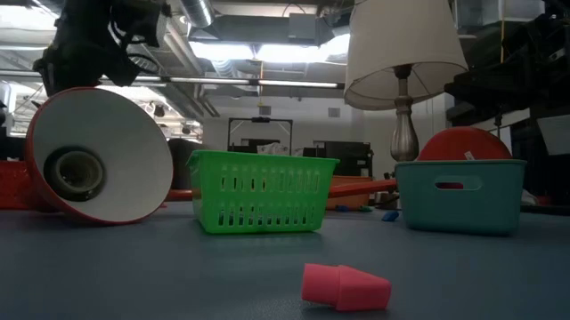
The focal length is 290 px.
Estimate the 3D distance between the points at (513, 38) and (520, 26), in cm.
2.3
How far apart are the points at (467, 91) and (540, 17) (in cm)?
11.4
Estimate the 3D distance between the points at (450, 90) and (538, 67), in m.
0.095
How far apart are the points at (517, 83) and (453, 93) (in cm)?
7.1
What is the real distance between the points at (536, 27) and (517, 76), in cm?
7.7
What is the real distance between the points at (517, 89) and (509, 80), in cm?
1.8
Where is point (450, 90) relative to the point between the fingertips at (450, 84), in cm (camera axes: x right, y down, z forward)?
0.7, 0.6, 1.1
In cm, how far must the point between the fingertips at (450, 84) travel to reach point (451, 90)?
1.5
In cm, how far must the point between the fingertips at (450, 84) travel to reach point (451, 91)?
1.6
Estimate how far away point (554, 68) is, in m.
0.332
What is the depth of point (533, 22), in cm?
37.6
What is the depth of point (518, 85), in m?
0.353
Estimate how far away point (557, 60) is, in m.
0.318
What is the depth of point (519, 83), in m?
0.352
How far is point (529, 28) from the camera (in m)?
0.375
